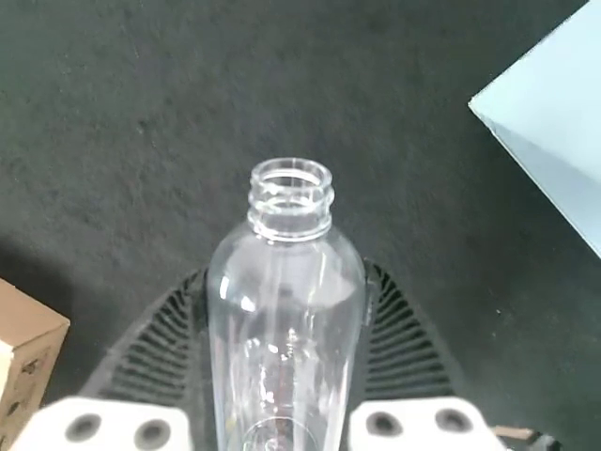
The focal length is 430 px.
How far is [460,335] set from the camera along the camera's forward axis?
0.832ft

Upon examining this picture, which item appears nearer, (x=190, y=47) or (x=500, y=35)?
(x=500, y=35)

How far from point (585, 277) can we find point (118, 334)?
0.296 meters

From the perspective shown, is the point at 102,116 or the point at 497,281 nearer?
the point at 497,281

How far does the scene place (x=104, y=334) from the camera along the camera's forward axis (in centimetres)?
30.4

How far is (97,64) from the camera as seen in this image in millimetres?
278

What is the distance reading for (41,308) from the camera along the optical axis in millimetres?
307

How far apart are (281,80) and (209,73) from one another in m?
0.045

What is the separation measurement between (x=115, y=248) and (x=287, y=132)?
144 millimetres

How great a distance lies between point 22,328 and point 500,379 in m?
0.301

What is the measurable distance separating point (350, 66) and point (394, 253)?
11.2 centimetres

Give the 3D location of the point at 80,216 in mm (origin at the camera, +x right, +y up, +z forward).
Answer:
(-149, 3, 297)

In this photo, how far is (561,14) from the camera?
0.220 meters

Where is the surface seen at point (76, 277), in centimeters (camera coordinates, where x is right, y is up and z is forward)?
(-15.5, -4.1, 30.4)

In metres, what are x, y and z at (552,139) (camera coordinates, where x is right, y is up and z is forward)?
(0.135, 0.042, 0.224)

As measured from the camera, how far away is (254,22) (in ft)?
0.832

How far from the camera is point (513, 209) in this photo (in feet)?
0.782

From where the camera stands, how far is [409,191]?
249mm

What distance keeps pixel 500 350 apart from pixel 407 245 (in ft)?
0.267

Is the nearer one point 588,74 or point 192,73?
point 588,74

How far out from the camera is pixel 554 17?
221mm
